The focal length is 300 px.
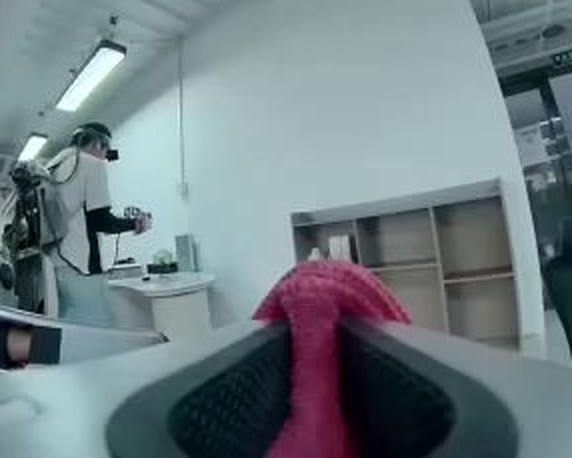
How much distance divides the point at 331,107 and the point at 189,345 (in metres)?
1.435

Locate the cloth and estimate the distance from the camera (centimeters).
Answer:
(321, 295), 10.8 centimeters

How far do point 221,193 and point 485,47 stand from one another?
1.599 metres

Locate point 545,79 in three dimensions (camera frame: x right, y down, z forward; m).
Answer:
(3.236, -1.739, 2.666)

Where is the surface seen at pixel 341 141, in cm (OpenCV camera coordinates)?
(25.5, -40.6, 134.5)

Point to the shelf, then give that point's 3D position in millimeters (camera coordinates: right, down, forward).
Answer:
(417, 247), at (532, 87, 1183)

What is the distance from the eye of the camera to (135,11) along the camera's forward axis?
69.26 inches

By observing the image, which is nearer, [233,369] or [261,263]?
[233,369]

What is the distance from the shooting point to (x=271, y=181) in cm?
160.9

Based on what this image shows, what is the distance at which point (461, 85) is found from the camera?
0.999 m

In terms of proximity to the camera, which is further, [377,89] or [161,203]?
[161,203]

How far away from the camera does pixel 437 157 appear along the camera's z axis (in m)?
1.096

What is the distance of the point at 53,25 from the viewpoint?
164.6 centimetres

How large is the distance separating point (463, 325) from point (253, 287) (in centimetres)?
108.3

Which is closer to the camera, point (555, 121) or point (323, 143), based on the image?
point (323, 143)

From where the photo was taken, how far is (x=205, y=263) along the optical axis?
1970 mm

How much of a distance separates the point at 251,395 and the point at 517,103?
4349 mm

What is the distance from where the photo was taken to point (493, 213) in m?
0.992

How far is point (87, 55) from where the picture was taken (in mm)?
2113
